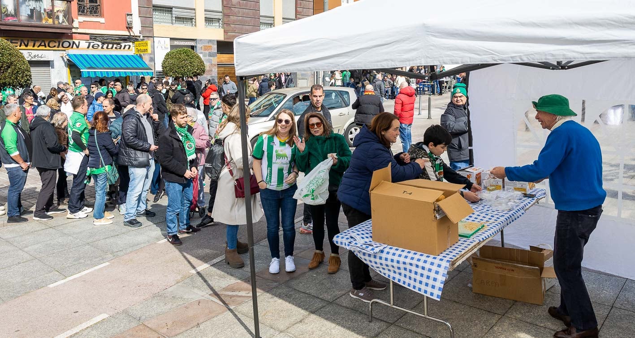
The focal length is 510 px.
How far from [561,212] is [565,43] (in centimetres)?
140

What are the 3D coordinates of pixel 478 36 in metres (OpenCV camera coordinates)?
(0.93, -0.76, 2.93)

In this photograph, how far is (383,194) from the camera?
3516 millimetres

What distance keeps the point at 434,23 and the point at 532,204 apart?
7.41 ft

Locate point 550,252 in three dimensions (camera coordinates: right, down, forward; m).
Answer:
(2.02, 0.73, 4.43)

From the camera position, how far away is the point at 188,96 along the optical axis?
38.7 ft

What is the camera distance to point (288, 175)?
16.3 feet

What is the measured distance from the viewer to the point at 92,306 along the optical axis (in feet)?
15.3

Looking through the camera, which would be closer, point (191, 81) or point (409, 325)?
point (409, 325)

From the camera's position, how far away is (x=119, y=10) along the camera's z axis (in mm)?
25312

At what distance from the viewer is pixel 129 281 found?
520cm

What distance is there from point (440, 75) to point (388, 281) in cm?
200

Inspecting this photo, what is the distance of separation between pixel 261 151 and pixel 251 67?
4.26ft

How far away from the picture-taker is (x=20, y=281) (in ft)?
17.4

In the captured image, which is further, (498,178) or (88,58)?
(88,58)

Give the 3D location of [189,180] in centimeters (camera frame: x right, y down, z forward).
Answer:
(-155, 14, 618)

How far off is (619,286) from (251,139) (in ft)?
26.2

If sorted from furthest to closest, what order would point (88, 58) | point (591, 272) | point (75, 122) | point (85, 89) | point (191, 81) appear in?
point (88, 58) → point (191, 81) → point (85, 89) → point (75, 122) → point (591, 272)

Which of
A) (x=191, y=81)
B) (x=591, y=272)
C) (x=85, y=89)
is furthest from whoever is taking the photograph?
(x=191, y=81)

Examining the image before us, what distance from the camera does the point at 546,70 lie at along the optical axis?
207 inches

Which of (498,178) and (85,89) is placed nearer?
(498,178)

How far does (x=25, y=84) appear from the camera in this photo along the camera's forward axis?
685 inches

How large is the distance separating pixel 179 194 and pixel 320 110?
2.04 metres
